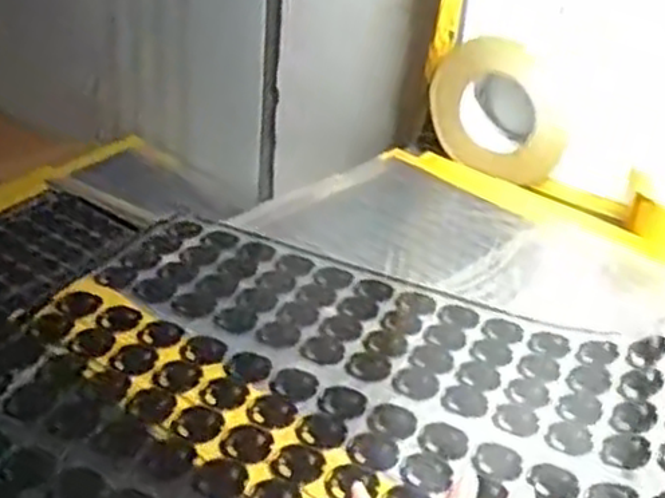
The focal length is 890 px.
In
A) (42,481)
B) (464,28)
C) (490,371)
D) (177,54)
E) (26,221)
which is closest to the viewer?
(42,481)

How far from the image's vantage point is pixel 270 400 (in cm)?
55.3

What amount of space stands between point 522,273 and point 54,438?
1.254ft

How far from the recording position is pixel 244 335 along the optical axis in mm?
609

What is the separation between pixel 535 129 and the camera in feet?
2.725

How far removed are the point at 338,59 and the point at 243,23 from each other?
0.977ft

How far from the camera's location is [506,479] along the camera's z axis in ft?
1.672

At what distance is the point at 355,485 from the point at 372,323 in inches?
6.47

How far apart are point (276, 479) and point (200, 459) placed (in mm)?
46

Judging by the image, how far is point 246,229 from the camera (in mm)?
740

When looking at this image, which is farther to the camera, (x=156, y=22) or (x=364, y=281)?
(x=156, y=22)

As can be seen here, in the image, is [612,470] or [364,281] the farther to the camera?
[364,281]

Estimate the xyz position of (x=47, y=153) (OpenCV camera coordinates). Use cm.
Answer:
(-46.7, -15.7, 147.1)

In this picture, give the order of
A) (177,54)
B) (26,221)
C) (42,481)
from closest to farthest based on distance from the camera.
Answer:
(42,481), (26,221), (177,54)

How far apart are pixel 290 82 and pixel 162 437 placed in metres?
0.670

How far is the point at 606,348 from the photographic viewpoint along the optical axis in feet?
2.044

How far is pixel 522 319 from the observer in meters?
0.661

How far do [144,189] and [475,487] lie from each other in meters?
0.852

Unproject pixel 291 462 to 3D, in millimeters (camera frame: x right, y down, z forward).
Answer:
(-23, 123, 512)

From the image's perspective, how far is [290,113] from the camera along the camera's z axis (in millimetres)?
1115

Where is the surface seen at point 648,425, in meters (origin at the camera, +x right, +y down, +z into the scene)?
(0.194, 0.109, 0.547)

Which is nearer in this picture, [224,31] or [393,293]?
[393,293]

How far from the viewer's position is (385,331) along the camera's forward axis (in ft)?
2.065
